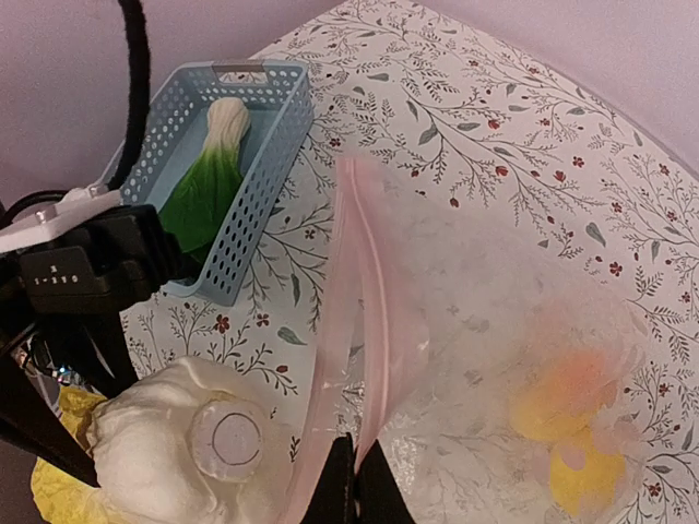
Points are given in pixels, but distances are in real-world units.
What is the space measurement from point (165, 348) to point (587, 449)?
44.3 centimetres

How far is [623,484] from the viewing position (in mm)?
249

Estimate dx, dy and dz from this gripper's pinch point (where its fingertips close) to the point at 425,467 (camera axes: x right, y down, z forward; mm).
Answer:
(65, 132, 198)

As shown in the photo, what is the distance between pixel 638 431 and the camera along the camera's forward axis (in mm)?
266

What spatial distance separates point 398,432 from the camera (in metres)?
0.307

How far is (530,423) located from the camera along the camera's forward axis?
292mm

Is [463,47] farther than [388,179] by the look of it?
Yes

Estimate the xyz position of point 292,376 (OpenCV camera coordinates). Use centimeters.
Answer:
(-5.6, 11.0, 33.9)

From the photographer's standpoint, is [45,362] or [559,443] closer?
[559,443]

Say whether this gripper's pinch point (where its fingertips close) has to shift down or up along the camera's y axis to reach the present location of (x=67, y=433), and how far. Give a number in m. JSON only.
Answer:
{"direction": "down", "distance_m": 0.019}

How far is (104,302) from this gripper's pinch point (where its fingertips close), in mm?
79

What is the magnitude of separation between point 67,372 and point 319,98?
486 mm

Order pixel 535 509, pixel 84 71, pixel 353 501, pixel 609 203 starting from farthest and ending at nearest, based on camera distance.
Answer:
pixel 84 71 > pixel 609 203 > pixel 535 509 > pixel 353 501

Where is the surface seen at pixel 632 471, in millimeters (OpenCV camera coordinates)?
(278, 208, 252)

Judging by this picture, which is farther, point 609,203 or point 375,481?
point 609,203

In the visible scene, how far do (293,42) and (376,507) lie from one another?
0.648 metres

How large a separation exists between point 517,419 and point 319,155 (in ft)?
1.182

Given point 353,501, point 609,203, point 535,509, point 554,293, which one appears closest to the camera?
point 353,501

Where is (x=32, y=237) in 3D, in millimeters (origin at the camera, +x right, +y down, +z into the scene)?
(-90, -6, 79)

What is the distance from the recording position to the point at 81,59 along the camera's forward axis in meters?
0.385

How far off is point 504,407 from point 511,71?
45.2 centimetres

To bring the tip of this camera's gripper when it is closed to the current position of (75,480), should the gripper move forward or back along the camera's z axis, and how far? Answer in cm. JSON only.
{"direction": "forward", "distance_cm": 3.7}

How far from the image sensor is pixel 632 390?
283mm

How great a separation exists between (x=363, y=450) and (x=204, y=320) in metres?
0.331

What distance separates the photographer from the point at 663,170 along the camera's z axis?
0.371 meters

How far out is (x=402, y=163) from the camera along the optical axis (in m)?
0.418

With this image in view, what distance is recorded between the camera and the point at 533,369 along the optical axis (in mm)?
311
